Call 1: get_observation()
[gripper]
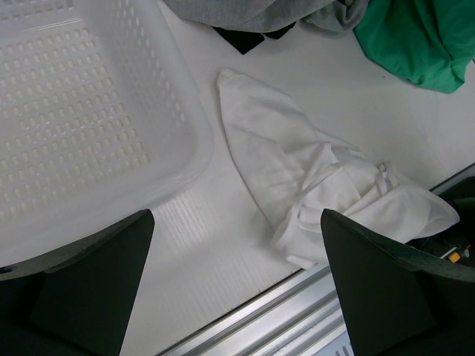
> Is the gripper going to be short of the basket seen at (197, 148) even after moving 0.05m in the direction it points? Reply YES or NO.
YES
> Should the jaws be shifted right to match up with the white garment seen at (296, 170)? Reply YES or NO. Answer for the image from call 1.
YES
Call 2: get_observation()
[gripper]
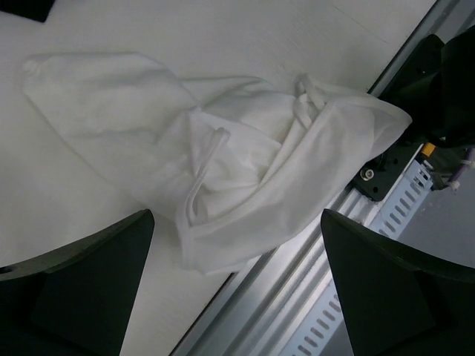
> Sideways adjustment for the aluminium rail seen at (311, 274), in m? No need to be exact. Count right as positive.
+0.08
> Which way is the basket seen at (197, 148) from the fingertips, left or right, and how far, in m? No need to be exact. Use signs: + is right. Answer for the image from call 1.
-0.03
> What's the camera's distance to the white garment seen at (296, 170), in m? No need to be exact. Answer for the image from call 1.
0.34
